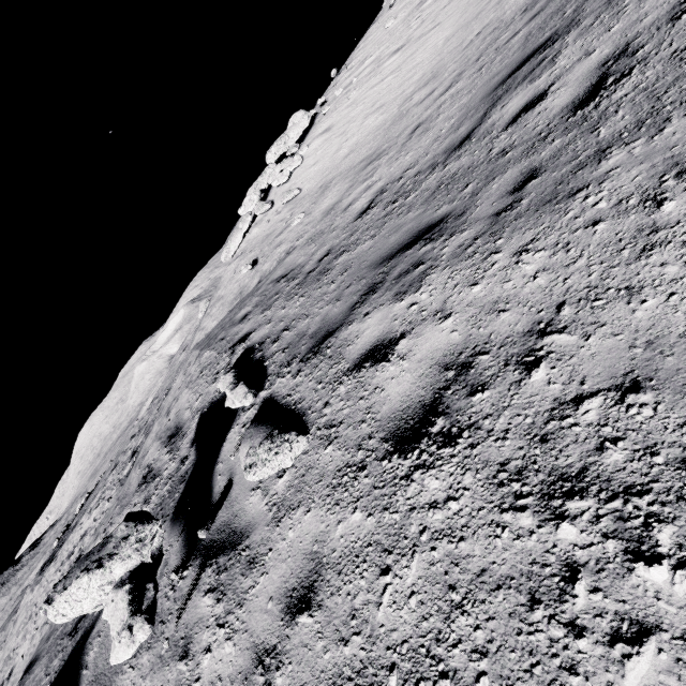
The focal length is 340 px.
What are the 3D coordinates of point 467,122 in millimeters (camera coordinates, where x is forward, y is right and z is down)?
(6062, 2207, -3893)

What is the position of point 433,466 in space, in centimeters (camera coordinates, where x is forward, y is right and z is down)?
(221, 58, 80)

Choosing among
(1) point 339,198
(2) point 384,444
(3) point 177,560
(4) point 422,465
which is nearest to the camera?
(4) point 422,465

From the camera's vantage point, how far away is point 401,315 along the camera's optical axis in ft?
11.4

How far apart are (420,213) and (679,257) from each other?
353cm

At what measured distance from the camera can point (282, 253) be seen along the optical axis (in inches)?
390

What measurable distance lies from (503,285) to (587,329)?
81cm

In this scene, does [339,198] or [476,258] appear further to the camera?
[339,198]

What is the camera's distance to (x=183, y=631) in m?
2.87

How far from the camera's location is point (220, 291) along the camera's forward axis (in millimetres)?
13555

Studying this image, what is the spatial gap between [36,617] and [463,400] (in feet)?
77.4

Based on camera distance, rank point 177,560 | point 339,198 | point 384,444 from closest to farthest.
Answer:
point 384,444 → point 177,560 → point 339,198

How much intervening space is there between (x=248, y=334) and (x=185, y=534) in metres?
3.75

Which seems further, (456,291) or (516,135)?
(516,135)

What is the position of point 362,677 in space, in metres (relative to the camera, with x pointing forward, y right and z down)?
(1.75, 0.10, 1.70)

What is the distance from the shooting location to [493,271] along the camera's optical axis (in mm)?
2891

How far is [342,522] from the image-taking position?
2432 millimetres

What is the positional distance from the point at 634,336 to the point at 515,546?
1.26 metres

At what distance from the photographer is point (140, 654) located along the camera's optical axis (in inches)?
121

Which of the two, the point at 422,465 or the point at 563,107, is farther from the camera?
the point at 563,107

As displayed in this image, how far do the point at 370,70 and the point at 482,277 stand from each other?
57.8ft

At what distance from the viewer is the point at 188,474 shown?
517 cm

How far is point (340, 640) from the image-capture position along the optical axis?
6.36 ft
